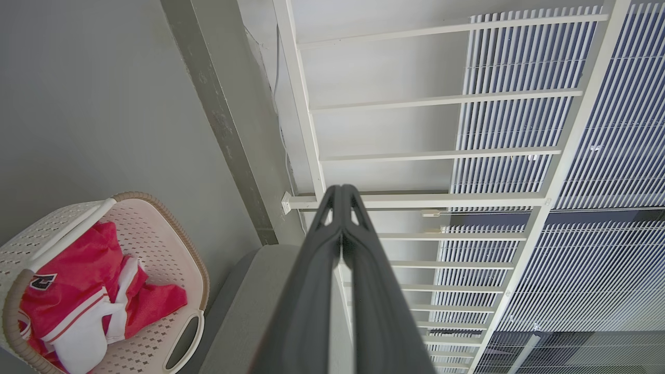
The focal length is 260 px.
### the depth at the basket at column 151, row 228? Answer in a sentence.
The basket at column 151, row 228 appears at a camera distance of 42.5cm.

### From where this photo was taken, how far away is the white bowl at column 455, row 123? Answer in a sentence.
I don't see any white bowl in this image.

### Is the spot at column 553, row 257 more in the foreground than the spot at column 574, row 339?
yes

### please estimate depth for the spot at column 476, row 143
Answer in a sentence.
The distance between the lens and the spot at column 476, row 143 is 82.6cm.

